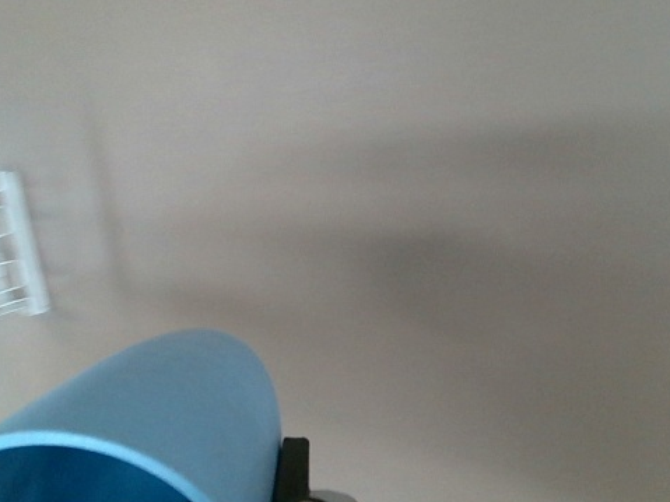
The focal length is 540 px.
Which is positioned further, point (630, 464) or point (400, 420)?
point (400, 420)

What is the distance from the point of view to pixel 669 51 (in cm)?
32.6

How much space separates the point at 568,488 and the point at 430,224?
0.241 meters

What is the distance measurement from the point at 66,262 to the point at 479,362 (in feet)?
2.043

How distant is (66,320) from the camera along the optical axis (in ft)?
2.745

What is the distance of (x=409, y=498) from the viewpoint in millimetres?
533

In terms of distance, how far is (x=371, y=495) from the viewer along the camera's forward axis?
1.842 feet

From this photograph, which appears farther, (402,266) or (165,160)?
(165,160)

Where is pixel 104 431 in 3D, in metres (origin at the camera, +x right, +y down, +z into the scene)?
(-0.044, 0.034, 0.099)

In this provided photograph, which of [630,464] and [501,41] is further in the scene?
[630,464]

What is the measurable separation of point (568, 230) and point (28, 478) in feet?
1.160

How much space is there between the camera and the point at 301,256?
20.73 inches

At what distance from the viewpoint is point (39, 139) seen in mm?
735

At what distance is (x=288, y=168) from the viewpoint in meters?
0.506

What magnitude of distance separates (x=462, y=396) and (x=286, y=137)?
0.279 metres

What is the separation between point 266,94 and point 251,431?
16.18 inches

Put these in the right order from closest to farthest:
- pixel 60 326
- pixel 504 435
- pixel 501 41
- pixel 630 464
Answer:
pixel 501 41 → pixel 630 464 → pixel 504 435 → pixel 60 326

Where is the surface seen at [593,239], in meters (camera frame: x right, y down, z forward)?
(0.177, -0.007, 0.377)

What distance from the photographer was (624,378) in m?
0.389

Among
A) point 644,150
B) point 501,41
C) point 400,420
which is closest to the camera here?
point 644,150

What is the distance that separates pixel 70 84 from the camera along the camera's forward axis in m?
0.660

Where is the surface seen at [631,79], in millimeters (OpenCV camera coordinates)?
(181, -105, 340)

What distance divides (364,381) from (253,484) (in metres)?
0.416
